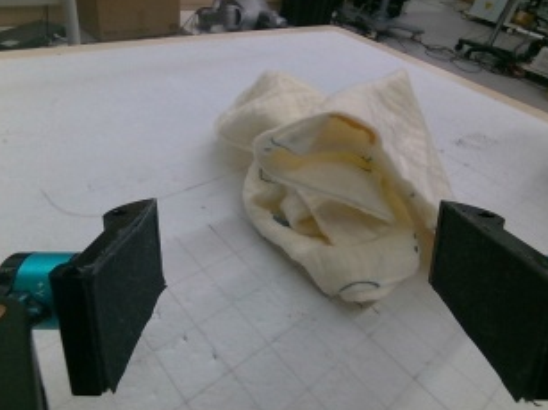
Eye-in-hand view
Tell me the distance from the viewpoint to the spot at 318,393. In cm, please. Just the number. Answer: 14.9
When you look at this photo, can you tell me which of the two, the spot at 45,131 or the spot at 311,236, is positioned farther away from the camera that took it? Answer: spot at 45,131
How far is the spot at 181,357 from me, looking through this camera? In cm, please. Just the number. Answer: 15.0
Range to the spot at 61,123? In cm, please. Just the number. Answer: 26.2
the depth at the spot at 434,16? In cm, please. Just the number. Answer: 416.7
